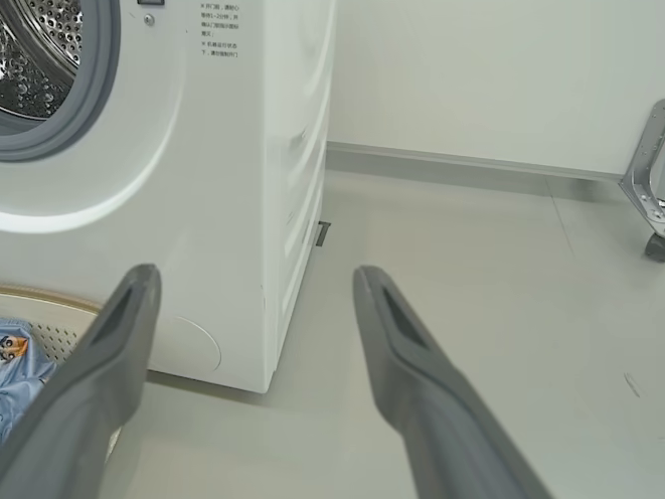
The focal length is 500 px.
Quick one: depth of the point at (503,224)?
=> 101.2 cm
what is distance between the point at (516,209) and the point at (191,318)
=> 76.4 cm
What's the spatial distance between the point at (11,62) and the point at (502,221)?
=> 89.2 cm
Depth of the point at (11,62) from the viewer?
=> 65.5 cm
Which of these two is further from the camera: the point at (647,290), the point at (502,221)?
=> the point at (502,221)
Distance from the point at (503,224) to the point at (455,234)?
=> 10.7 cm
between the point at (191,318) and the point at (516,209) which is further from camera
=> the point at (516,209)
